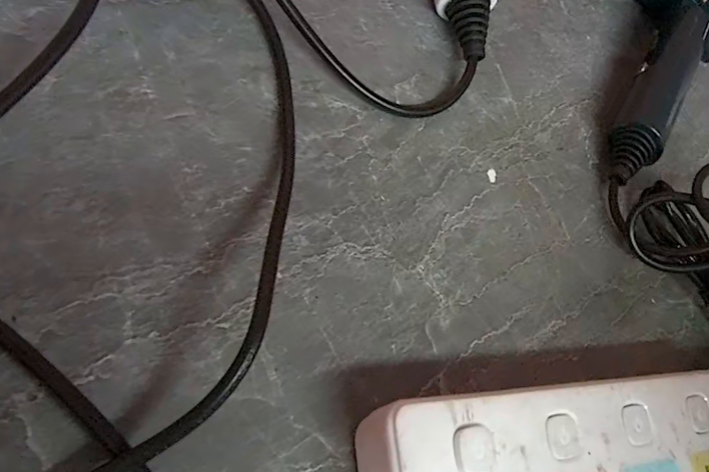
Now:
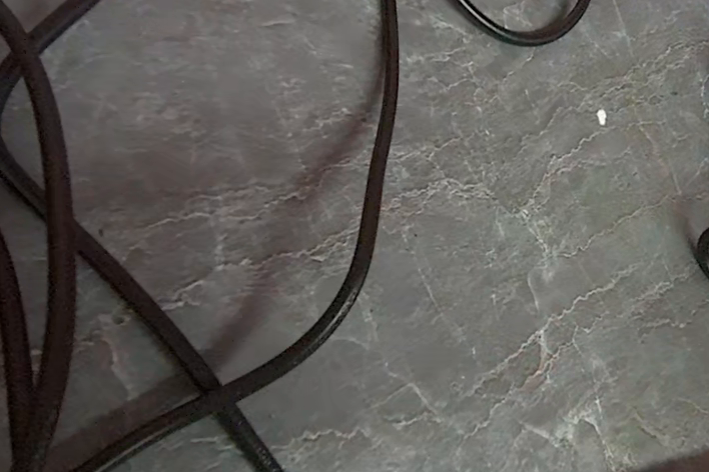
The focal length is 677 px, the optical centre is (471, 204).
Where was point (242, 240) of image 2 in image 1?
[150, 315]
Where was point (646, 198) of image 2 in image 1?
[536, 245]
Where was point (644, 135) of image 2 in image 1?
[532, 189]
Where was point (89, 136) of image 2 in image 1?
[1, 232]
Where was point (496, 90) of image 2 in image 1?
[390, 159]
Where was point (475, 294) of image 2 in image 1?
[374, 346]
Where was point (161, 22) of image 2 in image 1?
[68, 123]
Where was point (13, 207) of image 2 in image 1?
out of view
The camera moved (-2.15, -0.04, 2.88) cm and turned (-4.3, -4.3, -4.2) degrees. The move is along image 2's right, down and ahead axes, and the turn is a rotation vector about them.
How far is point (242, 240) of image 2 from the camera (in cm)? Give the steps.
In image 1: (150, 315)
Lens distortion: small
With the camera's turn undone = (150, 315) rotated by (4.3, 4.3, 4.2) degrees = (207, 240)
Parallax in x = 207 − 242 = -35 px
Pixels from centre = 207 − 471 = -264 px
Depth = (focal length × move right − pixels from centre × move ahead) ÷ parallax = (677 × (-2.15) − (-264) × 2.88) ÷ (-35) = (-1455.55 − (-760.32)) ÷ (-35) = -695.23 ÷ (-35) = 19.9 cm
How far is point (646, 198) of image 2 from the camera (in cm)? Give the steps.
In image 1: (536, 245)
Lens distortion: small
With the camera's turn undone = (536, 245) rotated by (4.3, 4.3, 4.2) degrees = (586, 201)
Parallax in x = 586 − 646 = -60 px
Pixels from centre = 586 − 471 = 115 px
Depth = (focal length × move right − pixels from centre × move ahead) ÷ parallax = (677 × (-2.15) − 115 × 2.88) ÷ (-60) = (-1455.55 − 331.2) ÷ (-60) = -1786.75 ÷ (-60) = 29.8 cm
